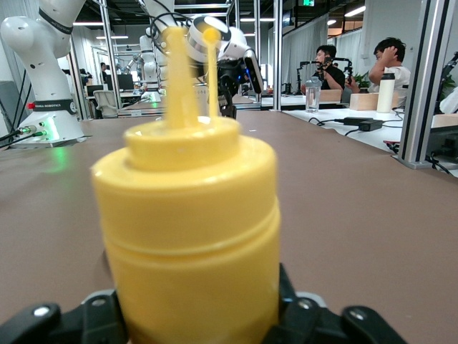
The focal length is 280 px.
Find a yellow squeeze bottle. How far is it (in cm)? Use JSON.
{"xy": [187, 196], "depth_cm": 7.0}
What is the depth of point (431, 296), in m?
0.244
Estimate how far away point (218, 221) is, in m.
0.074
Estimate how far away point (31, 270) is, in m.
0.301
